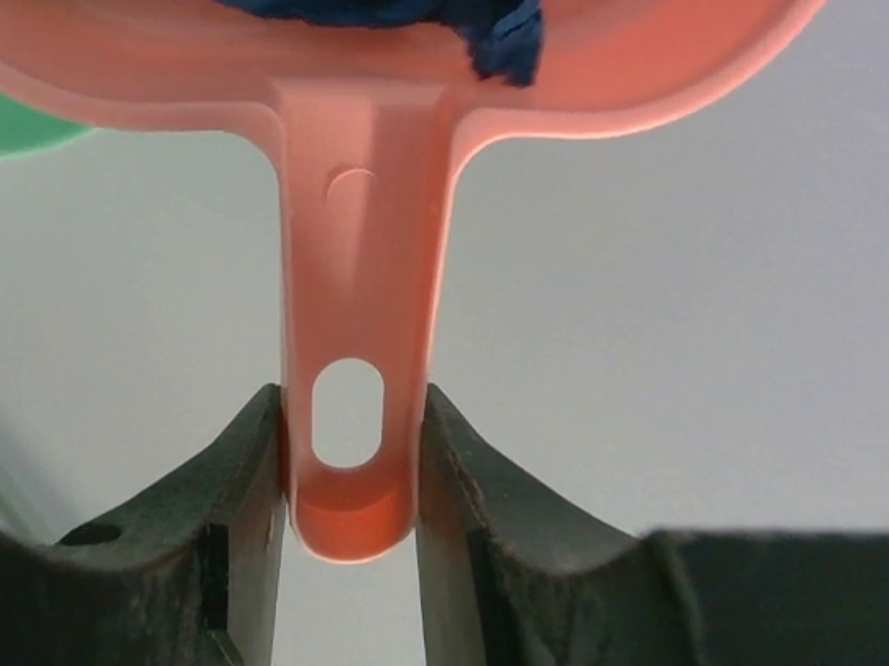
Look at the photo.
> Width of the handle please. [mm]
About 24 mm.
